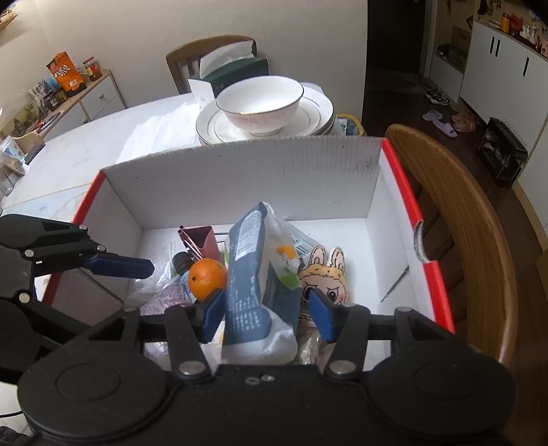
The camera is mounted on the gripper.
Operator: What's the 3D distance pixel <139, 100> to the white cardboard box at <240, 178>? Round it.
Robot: My estimate is 131 centimetres.
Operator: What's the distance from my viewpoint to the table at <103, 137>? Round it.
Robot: About 49 centimetres.
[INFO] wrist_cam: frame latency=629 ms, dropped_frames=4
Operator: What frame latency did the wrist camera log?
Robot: The logged frame latency was 629 ms.
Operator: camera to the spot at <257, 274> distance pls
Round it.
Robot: Its depth is about 13 centimetres.
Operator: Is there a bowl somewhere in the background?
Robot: Yes, a white bowl sits on some plates in the background.
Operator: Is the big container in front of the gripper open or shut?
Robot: It is open at the top.
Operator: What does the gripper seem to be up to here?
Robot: Picking up or placing a pack
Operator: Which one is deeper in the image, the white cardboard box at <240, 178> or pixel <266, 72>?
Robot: Pixel <266, 72> is the farther one.
